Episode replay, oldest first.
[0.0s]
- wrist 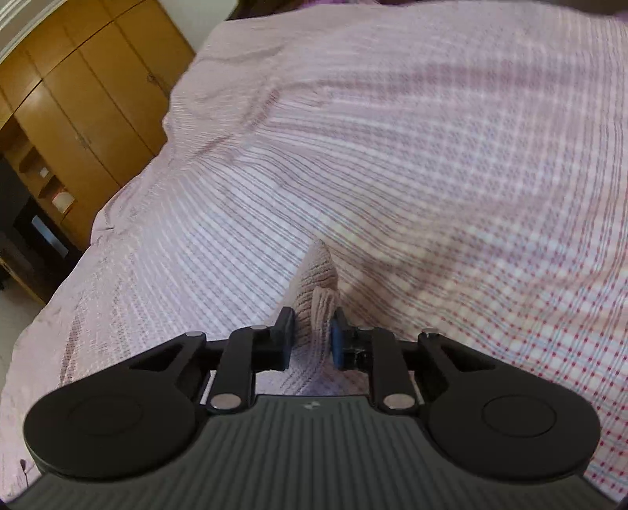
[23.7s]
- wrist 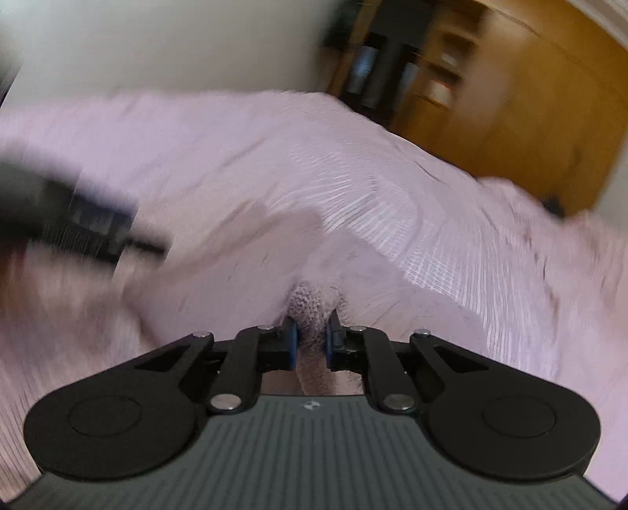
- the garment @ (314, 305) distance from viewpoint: 0.13 meters
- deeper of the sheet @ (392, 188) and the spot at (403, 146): The spot at (403, 146)
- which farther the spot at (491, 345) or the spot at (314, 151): The spot at (314, 151)
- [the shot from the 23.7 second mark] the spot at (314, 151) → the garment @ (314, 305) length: 0.51 meters
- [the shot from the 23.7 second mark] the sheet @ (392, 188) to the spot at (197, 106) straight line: 0.47 meters
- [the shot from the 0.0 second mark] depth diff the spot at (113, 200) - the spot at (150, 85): -0.84 meters
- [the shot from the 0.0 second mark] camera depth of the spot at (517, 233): 0.15 meters
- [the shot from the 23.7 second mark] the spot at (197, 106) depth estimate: 0.57 meters
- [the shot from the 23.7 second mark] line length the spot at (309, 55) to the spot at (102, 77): 1.94 meters
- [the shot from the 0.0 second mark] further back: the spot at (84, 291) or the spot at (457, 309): The spot at (84, 291)
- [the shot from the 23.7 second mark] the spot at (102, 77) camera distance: 1.08 meters
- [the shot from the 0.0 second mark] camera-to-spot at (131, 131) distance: 1.98 meters
